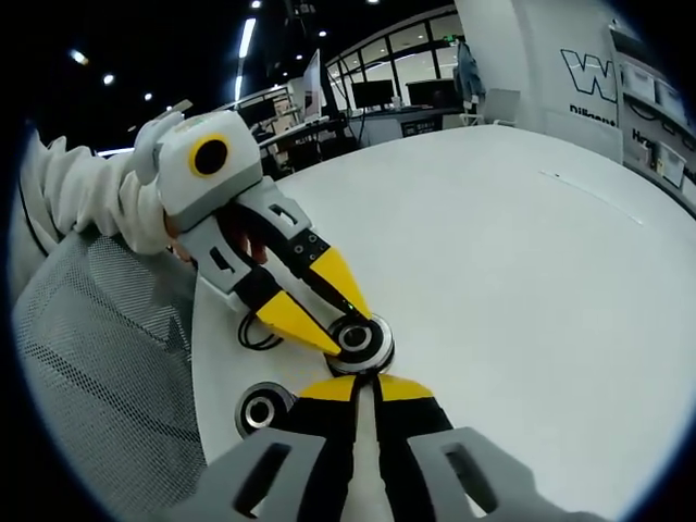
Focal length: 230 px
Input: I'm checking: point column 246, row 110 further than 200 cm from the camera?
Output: yes
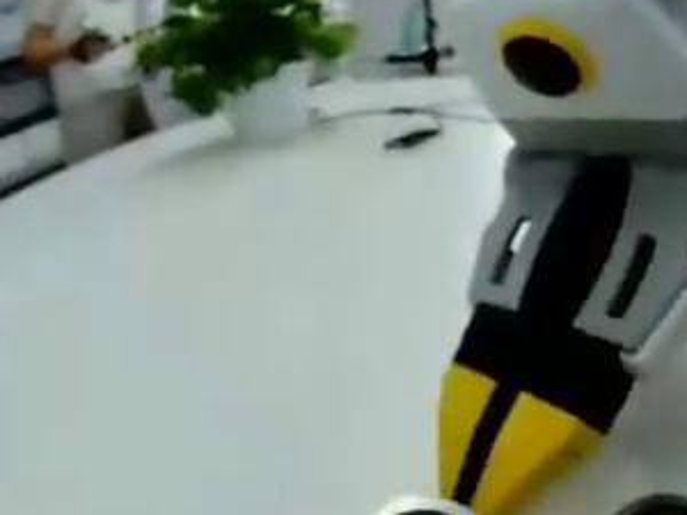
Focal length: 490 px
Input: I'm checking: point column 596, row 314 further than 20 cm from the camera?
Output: no
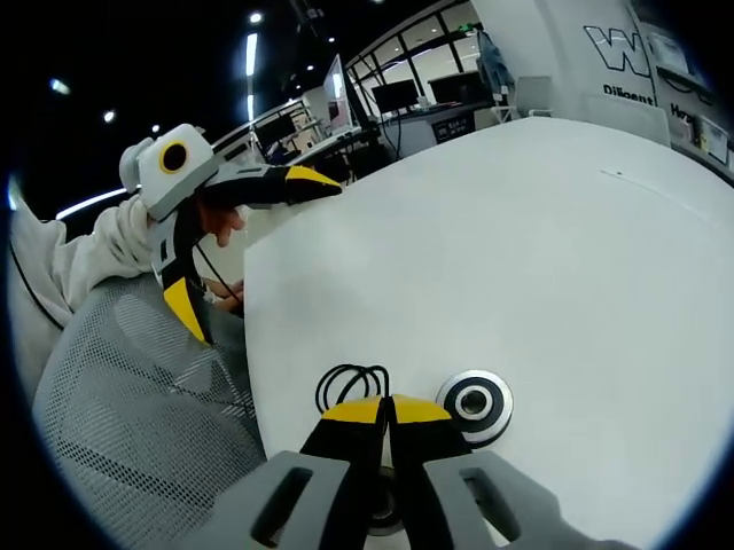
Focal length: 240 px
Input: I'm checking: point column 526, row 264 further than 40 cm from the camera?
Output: no
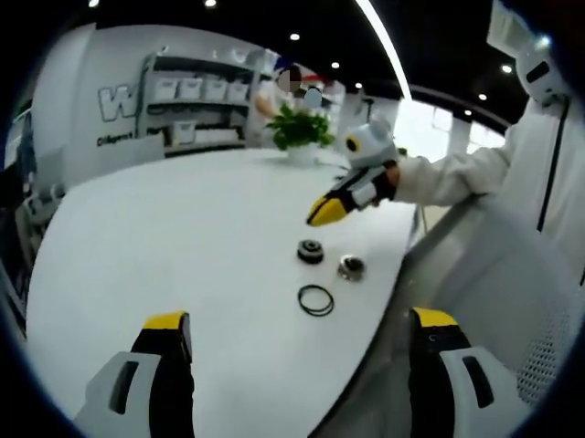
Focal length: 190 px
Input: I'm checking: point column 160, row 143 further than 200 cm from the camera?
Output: no
